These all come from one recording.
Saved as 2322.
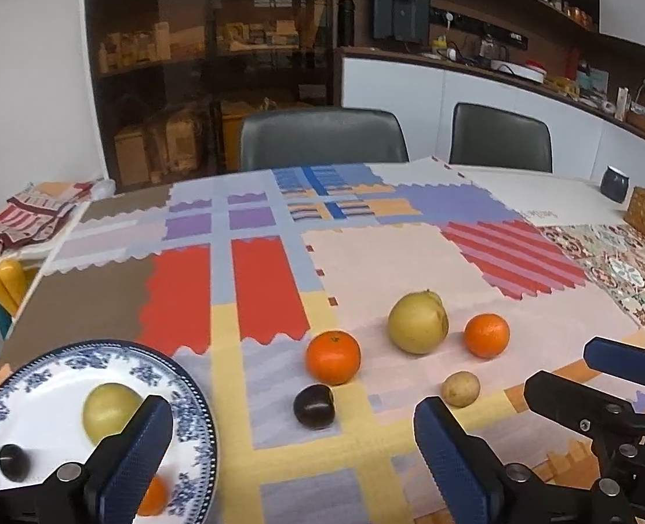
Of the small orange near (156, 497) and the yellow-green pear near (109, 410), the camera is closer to the small orange.
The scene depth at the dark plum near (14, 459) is 14.3cm.
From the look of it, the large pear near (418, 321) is 26.1cm from the camera.
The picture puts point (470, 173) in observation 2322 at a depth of 71.3cm.
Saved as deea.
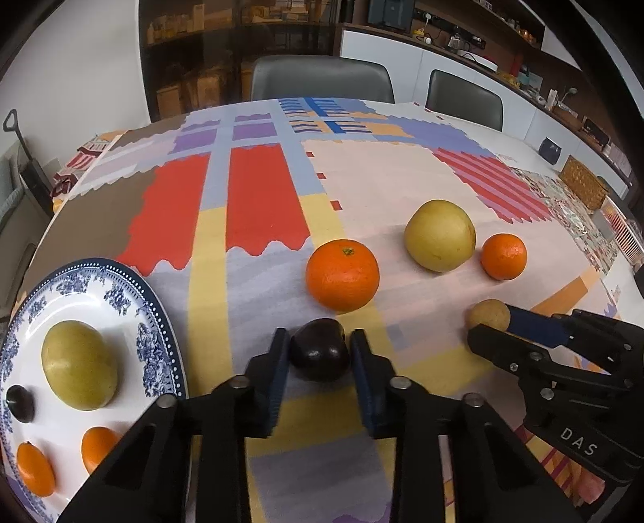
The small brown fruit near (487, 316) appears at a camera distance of 12.2cm.
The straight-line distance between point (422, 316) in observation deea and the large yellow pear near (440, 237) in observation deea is 5.0cm.
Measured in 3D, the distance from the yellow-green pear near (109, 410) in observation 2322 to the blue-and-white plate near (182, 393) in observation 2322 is 6.0cm.
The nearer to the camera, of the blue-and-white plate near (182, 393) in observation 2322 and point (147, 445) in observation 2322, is point (147, 445) in observation 2322.
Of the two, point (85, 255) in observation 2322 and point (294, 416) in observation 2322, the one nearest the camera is point (294, 416) in observation 2322.
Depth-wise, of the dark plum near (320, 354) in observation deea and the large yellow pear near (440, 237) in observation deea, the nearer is the dark plum.
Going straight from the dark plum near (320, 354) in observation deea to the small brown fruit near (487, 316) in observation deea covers 10.2cm.
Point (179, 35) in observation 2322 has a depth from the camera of 100.5cm.
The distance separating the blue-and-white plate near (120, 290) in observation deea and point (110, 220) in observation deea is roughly 11.5cm.
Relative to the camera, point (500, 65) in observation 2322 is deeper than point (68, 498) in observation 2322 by 114.8cm.
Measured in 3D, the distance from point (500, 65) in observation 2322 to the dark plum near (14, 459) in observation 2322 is 172.5cm.
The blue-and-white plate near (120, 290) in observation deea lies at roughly 12.1cm from the camera.
